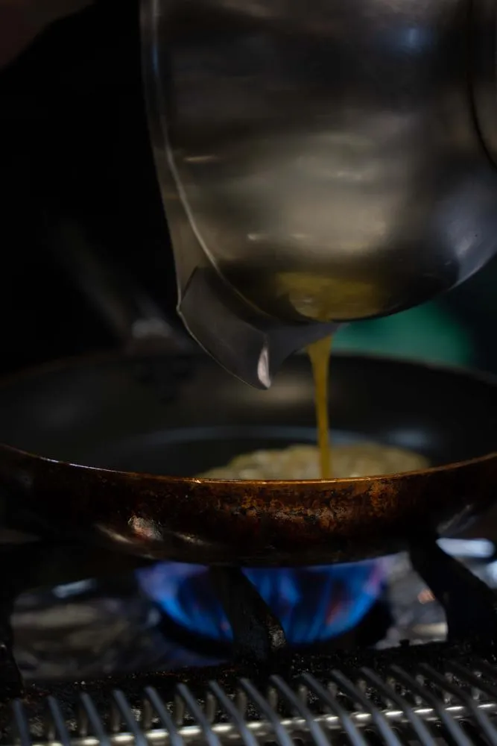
How wide is the stream of yellow sauce from the gripper's point of view (inches)? Answer: 0.2
How wide is the pan handle near x=116, y=297 from the gripper's point of view (inches)? Answer: 1.1
What's your best estimate of how long the food in pan is (inches)? Answer: 4.3
I'd like the distance from the camera to the stream of yellow sauce. (in inches) Answer: 25.5
Let me check the distance from the pan handle near x=116, y=297 to the stream of yellow sauce near x=322, y=400. (in inches) Answer: 6.9
Now find how far the food in pan near x=312, y=467 is from the blue flame near x=279, y=589. (in inches) Answer: 3.9
Pick the nearer of the pan handle near x=116, y=297 and the blue flame. Answer: blue flame
